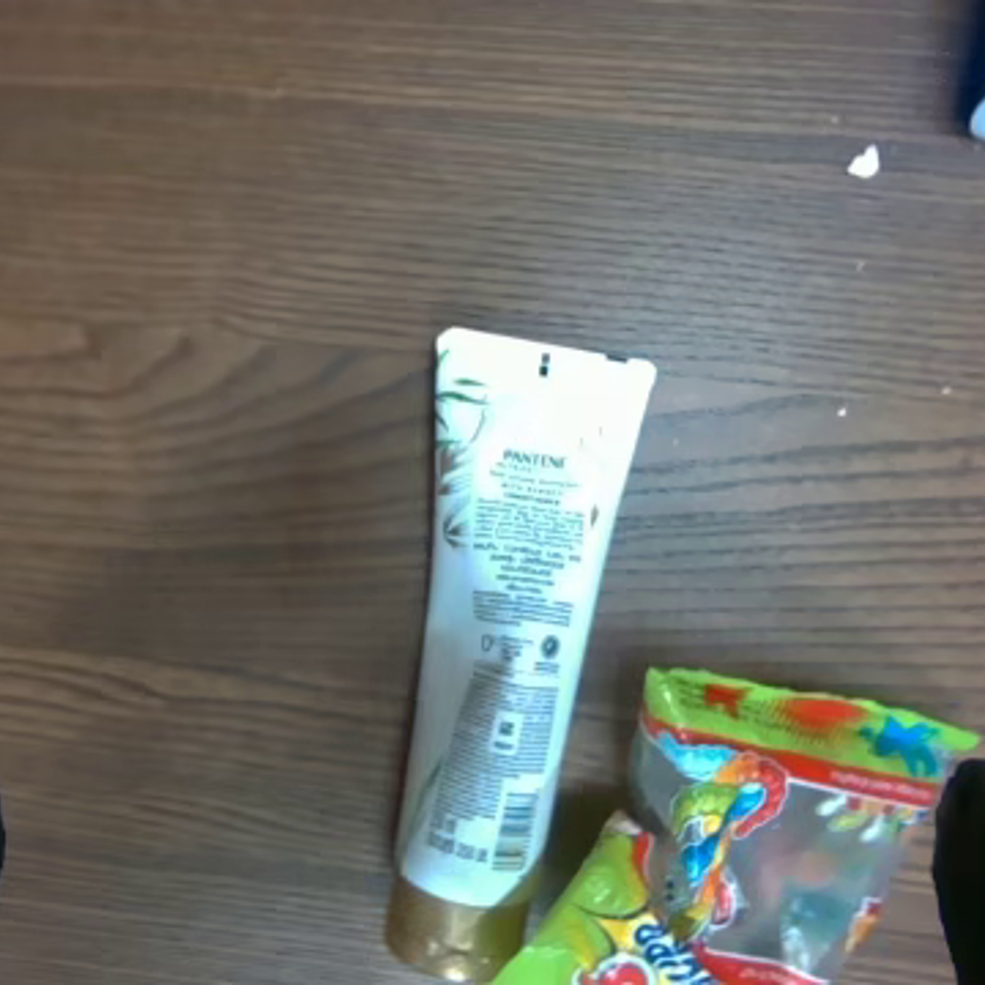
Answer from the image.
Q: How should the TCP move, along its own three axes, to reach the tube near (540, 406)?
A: 3.0 cm right / 3.6 cm down / 22.0 cm forward
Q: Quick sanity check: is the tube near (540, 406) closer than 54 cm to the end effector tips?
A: yes
